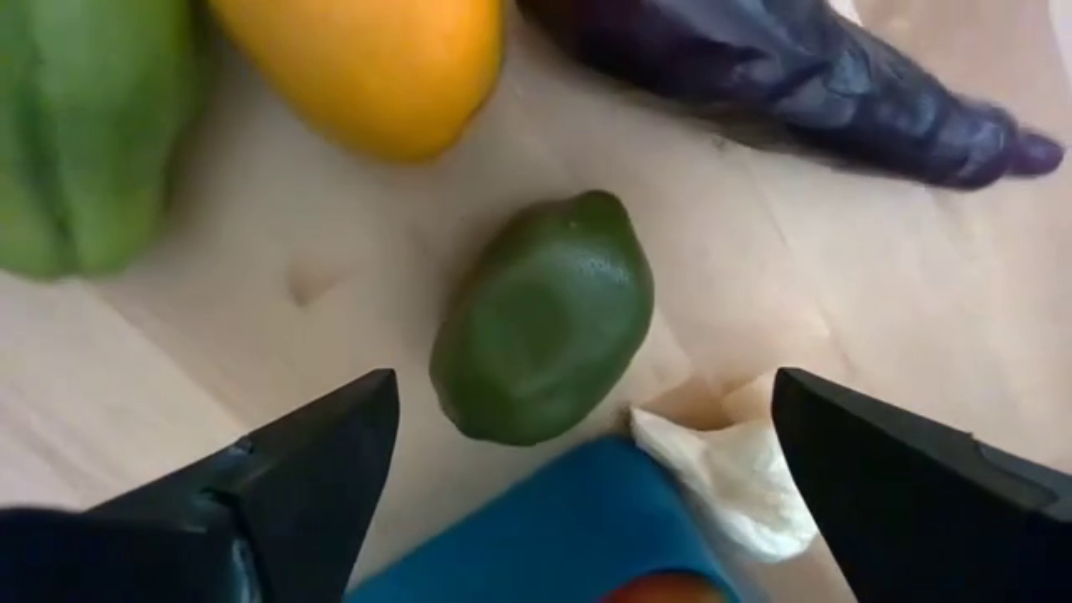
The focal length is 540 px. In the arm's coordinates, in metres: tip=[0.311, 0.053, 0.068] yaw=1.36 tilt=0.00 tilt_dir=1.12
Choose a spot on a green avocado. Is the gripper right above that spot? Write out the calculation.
Green avocado: at (548, 319)
Going straight down, the gripper lands at: (573, 335)
Gap right in the picture ≈ -0.006 m
Gap up in the picture ≈ 0.004 m
Picture right, in the arm's axes = (cos(yaw), sin(yaw)) = (cos(1.36), sin(1.36)) = (0.209, 0.978)
Picture up, in the arm's axes = (-sin(yaw), cos(yaw)) = (-0.978, 0.209)
Move = gap right · picture right + gap up · picture up = -0.006 · (0.209, 0.978) + 0.004 · (-0.978, 0.209) = (-0.005, -0.005) m
Target = tip + move = (0.311, 0.053) + (-0.005, -0.005) = (0.306, 0.048) m
Distance to move = √((-0.005)² + (-0.005)²) = 0.007 m
Lined up (within 0.02 m)? 0.007 < 0.02, so yes
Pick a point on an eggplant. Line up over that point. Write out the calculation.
Eggplant: at (776, 59)
Going straight down, the gripper lands at: (573, 335)
Gap right in the picture ≈ 0.045 m
Gap up in the picture ≈ 0.065 m
Picture right, in the arm's axes = (cos(yaw), sin(yaw)) = (cos(1.36), sin(1.36)) = (0.209, 0.978)
Picture up, in the arm's axes = (-sin(yaw), cos(yaw)) = (-0.978, 0.209)
Move = gap right · picture right + gap up · picture up = 0.045 · (0.209, 0.978) + 0.065 · (-0.978, 0.209) = (-0.054, 0.058) m
Target = tip + move = (0.311, 0.053) + (-0.054, 0.058) = (0.257, 0.111) m
Distance to move = √((-0.054)² + 0.058²) = 0.079 m
Lined up already (within 0.02 m)? 0.079 ≥ 0.02, so no
